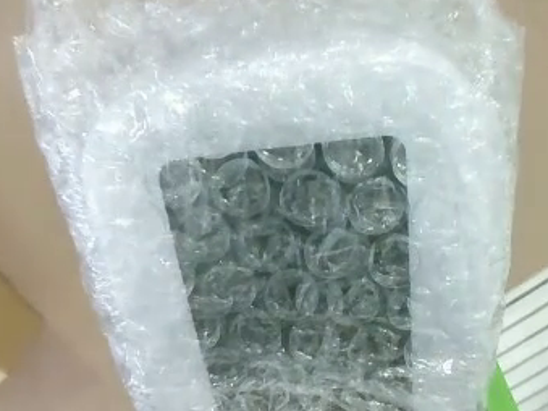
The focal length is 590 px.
how far away is pixel (442,196) from the camera in this shot
a. 4.9 cm
b. 9.1 cm
Answer: b
How far is pixel (414,232) from me, looking through this camera?
a. 4.4 cm
b. 2.1 cm
c. 9.4 cm
Answer: c
distance camera pixel (477,206)
a. 9.2 cm
b. 38.4 cm
c. 18.8 cm
d. 4.5 cm
Answer: a
How much extra distance from the camera does pixel (63,327) have compared with pixel (118,25)?
a. 44.4 cm
b. 27.2 cm
Answer: a
Which has the lower depth value, pixel (521,164) or pixel (8,258)?
a. pixel (521,164)
b. pixel (8,258)
Answer: a
